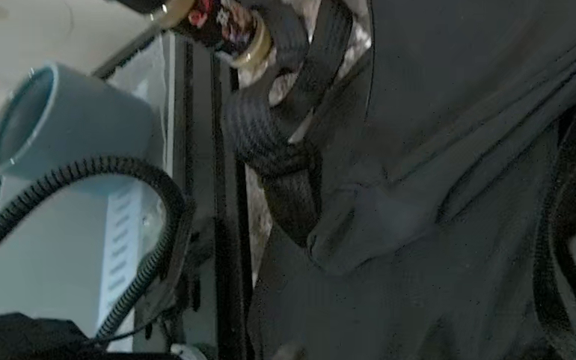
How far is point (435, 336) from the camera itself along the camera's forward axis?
8.81 inches

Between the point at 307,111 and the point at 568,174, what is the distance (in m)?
0.173

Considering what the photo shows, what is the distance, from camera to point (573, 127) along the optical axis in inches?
7.41

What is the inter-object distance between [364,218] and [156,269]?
0.491ft

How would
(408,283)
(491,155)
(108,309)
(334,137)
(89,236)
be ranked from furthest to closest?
(89,236), (108,309), (334,137), (408,283), (491,155)

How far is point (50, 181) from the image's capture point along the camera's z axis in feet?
0.953

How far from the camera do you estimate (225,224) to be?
35.6 cm

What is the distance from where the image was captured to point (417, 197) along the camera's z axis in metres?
0.222

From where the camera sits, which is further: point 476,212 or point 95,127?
point 95,127

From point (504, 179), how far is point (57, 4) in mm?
410

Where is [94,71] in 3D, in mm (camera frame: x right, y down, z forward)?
(-173, -101, 547)

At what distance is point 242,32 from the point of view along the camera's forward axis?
36.3cm

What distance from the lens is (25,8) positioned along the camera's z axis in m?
0.479

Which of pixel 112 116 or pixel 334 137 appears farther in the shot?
pixel 112 116

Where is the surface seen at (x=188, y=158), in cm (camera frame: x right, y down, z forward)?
(-6.5, -1.7, 40.4)

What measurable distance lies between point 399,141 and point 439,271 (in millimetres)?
60

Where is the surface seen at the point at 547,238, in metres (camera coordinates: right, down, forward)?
(0.099, 0.023, 0.181)

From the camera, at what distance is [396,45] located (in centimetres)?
26.3

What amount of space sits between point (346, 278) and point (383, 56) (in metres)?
0.109

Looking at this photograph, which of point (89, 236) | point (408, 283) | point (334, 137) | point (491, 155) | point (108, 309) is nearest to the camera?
point (491, 155)

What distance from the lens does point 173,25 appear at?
1.121ft

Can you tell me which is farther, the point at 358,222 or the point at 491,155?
the point at 358,222

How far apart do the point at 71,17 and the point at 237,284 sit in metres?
0.288
